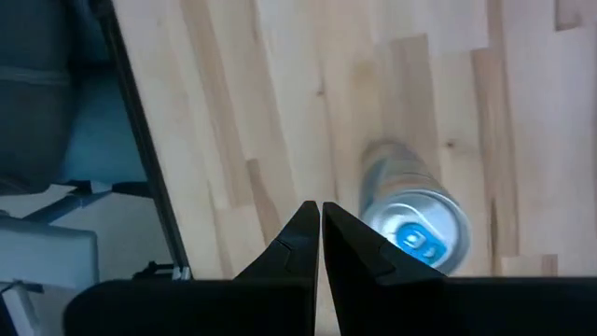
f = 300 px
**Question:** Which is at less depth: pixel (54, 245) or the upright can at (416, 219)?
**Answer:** Going with the upright can at (416, 219).

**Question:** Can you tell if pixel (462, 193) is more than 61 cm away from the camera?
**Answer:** No.

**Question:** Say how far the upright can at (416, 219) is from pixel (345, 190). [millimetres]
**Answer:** I'd say 142 mm.

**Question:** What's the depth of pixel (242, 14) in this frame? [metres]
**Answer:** Estimated at 0.266 m.

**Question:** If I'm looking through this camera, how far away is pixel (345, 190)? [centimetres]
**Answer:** I'd estimate 28.7 cm.

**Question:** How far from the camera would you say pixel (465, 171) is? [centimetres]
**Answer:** The depth is 26.0 cm.

